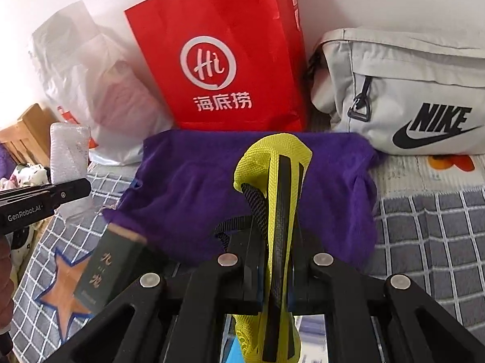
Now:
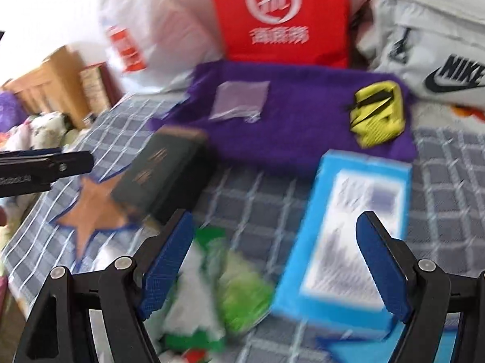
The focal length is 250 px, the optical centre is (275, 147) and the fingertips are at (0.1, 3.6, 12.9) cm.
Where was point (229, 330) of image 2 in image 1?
out of view
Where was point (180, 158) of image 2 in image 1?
[124, 263]
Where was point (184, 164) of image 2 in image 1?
[131, 267]
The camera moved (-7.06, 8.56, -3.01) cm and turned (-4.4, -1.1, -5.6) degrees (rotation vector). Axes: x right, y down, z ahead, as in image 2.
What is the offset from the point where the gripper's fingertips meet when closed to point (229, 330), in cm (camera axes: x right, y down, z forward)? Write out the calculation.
In image 1: out of view, so can't triangulate
Estimated depth ~ 16.8 cm
Right of the camera ~ -3.9 cm
Down from the camera ~ 15.7 cm
Offset = (right, down, depth) - fingertips = (-3.9, 15.7, 16.8) - (0.1, 3.6, 12.9) = (-4.0, 12.1, 3.9) cm
Would closing now pinch that exact spot? no
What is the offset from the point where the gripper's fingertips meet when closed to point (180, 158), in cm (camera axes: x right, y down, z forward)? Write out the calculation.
In image 1: (124, 263)
Lens distortion: too large to triangulate
Estimated depth ~ 26.0 cm
Right of the camera ~ -10.4 cm
Down from the camera ~ 1.2 cm
Offset = (right, down, depth) - fingertips = (-10.4, 1.2, 26.0) - (0.1, 3.6, 12.9) = (-10.5, -2.4, 13.1) cm
Would closing now pinch that exact spot? no
